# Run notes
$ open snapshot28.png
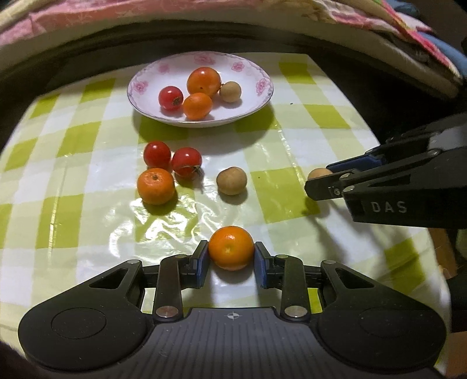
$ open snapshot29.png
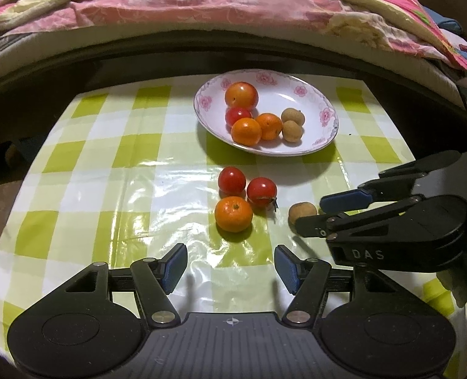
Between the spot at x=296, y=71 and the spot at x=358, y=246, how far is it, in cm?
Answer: 33.6
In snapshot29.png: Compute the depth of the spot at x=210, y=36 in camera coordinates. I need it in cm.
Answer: 30.4
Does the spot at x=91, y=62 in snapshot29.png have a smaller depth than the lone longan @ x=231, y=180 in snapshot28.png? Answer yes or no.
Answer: no
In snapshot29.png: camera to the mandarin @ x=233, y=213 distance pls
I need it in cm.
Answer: 19.4
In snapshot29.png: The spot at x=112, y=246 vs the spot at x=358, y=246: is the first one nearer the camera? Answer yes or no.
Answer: no
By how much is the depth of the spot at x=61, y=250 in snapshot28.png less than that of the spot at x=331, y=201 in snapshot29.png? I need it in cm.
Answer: 5.4
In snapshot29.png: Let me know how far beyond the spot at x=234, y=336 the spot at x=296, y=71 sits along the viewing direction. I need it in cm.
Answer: 29.5
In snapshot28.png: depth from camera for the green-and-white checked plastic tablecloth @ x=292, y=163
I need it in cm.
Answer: 22.8
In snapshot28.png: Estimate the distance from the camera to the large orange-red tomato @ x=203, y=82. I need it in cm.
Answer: 23.3
